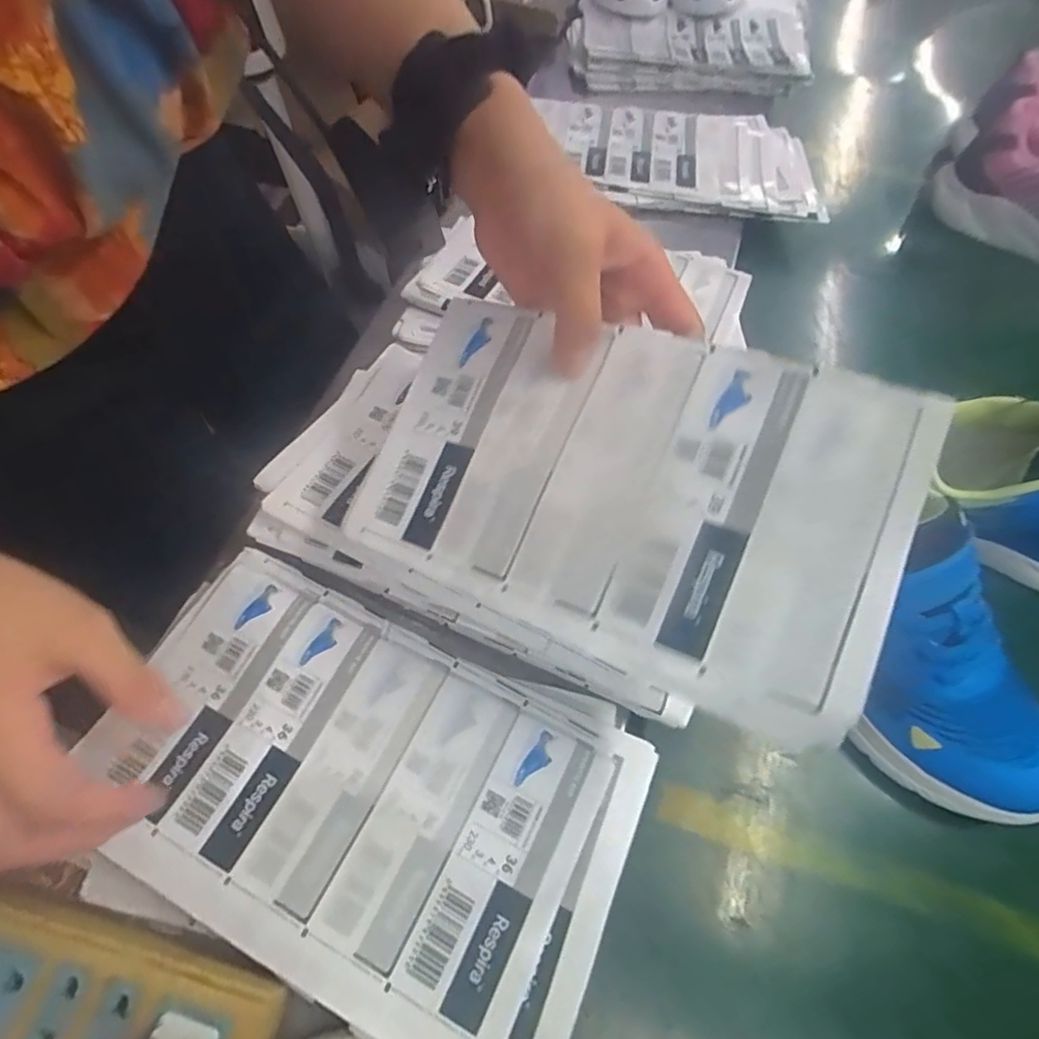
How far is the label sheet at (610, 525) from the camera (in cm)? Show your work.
Edge pixels: (389, 430), (899, 586)
Physical size ≈ 23.8 cm
Size in the image = √((899 - 389)² + (586 - 430)²) = 533 px
Focal length ≈ 590 px
Distance from the camera = focal length · physical size / size in the image = 590 · 23.8 / 533 = 26.3 cm
